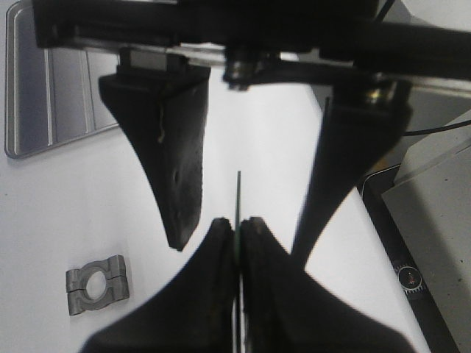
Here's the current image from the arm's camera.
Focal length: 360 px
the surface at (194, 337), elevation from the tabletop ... 258 millimetres
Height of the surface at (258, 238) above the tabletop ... 213 millimetres
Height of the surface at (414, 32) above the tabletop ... 236 millimetres
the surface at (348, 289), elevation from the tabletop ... 0 millimetres
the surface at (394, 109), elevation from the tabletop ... 228 millimetres
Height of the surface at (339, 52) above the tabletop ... 233 millimetres
